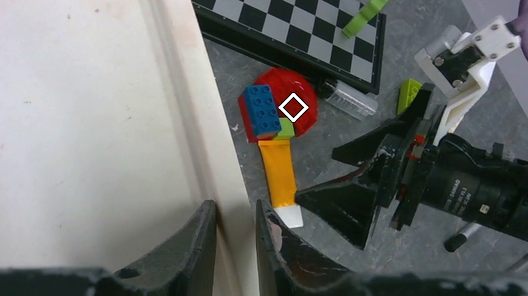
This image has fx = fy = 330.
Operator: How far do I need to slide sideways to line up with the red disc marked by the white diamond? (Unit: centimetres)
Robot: Right 7.6 centimetres
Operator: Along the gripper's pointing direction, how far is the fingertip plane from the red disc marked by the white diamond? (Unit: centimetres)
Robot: 26.3 centimetres
